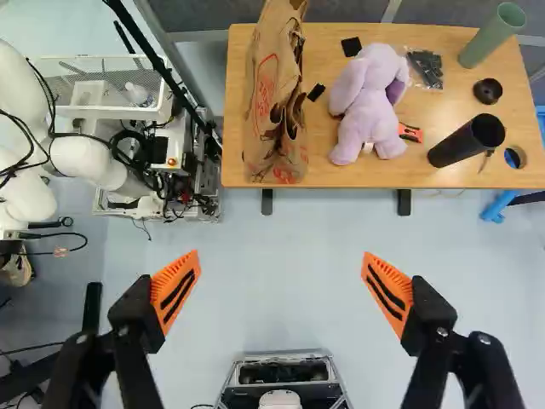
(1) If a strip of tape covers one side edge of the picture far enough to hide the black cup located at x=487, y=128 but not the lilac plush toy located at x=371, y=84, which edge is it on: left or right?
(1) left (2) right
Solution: 2
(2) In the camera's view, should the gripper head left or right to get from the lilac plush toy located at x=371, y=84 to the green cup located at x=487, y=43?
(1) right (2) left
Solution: 1
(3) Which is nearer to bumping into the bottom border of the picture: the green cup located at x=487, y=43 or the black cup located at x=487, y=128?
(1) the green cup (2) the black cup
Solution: 2
